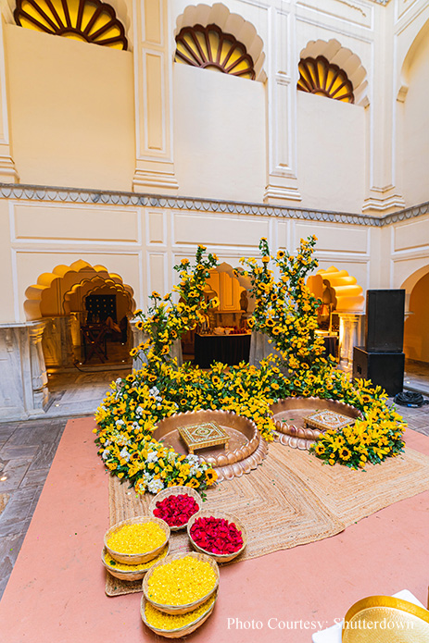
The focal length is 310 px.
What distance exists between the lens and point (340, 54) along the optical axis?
655 cm

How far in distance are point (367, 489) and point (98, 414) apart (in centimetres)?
318

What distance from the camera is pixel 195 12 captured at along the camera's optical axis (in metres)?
5.64

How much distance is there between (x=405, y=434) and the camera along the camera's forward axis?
392 cm

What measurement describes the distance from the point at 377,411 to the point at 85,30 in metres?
7.71

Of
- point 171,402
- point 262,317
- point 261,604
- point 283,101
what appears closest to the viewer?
point 261,604

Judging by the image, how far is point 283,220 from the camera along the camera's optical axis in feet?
19.4

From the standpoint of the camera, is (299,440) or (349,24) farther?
(349,24)

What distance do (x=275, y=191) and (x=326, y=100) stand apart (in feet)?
8.06

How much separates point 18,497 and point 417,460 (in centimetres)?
401

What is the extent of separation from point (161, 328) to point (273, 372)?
6.22 feet

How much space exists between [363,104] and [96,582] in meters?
8.92

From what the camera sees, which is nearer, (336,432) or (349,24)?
(336,432)

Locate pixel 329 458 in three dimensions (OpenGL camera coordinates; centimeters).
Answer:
(121, -144, -321)

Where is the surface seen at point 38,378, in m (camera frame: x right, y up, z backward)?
(-2.88, -0.94, -4.98)

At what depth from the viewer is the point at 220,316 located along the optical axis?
1135 centimetres

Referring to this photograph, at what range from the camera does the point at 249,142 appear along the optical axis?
19.4 feet

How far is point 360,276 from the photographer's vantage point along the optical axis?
6660 millimetres

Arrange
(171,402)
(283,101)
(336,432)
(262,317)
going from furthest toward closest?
(283,101) > (262,317) > (171,402) > (336,432)

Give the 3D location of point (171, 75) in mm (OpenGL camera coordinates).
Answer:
(-736, 4253, -5266)

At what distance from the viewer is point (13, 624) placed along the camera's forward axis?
1656 mm

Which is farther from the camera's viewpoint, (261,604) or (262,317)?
(262,317)

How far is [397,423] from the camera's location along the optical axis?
389 cm
